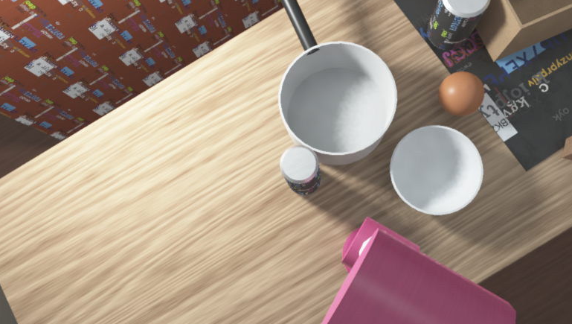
<question>How far off is the pot located at column 335, row 94 from the can located at column 300, row 169? Round it.</question>
<answer>about 0.20 meters</answer>
<question>how far is the bowl located at column 436, row 170 from the ball located at column 461, row 93 in real life
Round it.</question>
<answer>about 0.12 meters</answer>
<question>What's the z-distance of the pot located at column 335, row 94 from the camera? Round it.</question>
<answer>about 0.84 meters</answer>
<question>The spot at column 12, row 160 is how far from the spot at column 373, row 6? Round it.</question>
<answer>about 1.33 meters</answer>
<question>How far away from the viewer does the can located at column 300, row 169 sit? Round it.</question>
<answer>about 0.69 meters</answer>
